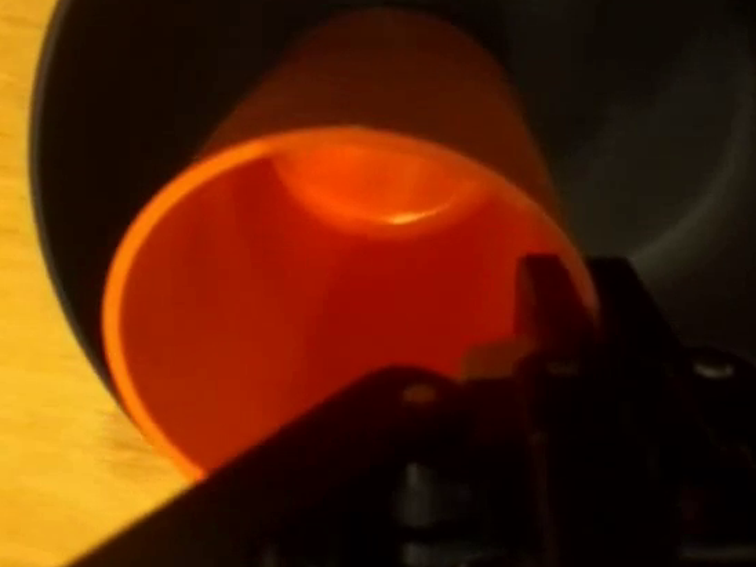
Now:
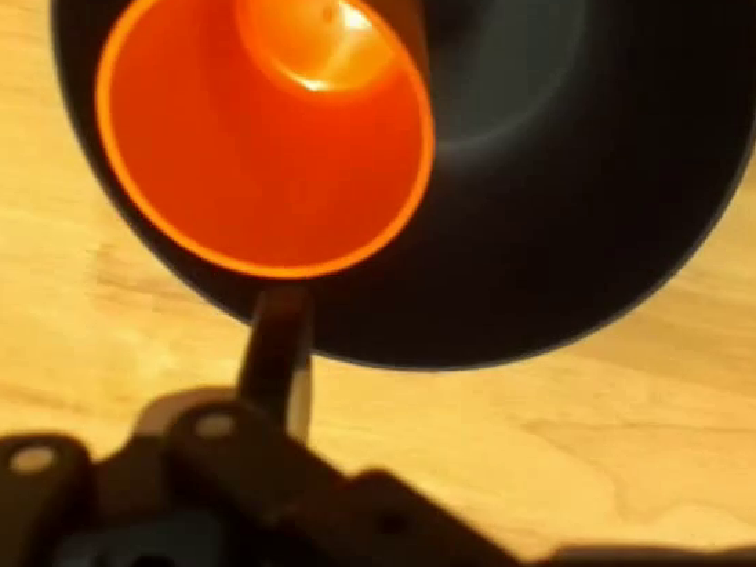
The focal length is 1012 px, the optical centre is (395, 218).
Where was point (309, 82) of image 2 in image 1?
[387, 216]
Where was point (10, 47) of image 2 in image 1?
out of view
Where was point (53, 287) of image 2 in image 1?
[60, 456]
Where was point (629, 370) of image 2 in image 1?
out of view
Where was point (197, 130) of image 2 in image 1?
[245, 313]
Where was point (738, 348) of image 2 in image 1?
out of view
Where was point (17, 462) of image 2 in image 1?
on the gripper
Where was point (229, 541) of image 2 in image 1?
on the gripper
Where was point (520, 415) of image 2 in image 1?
out of view
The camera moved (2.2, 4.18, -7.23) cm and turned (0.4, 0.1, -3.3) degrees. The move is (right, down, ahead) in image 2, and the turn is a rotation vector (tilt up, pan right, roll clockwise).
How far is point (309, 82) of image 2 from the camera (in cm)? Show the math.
In image 1: (387, 216)
Lens distortion: small
Corrected for the turn = (387, 216) rotated by (-0.4, -0.1, 3.3) degrees = (385, 223)
Shift in y = 223 − 82 = 141 px
Pixels from centre = 223 − 218 = 5 px
Depth = (focal length × move down − pixels from centre × move ahead) ÷ shift = (1012 × 4.18 − 5 × (-7.23)) ÷ 141 = (4230.16 − (-36.15)) ÷ 141 = 4266.31 ÷ 141 = 30.3 cm
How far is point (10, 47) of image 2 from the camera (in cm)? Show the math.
In image 1: out of view, so can't triangulate
Depth by eye ≈ 32.8 cm
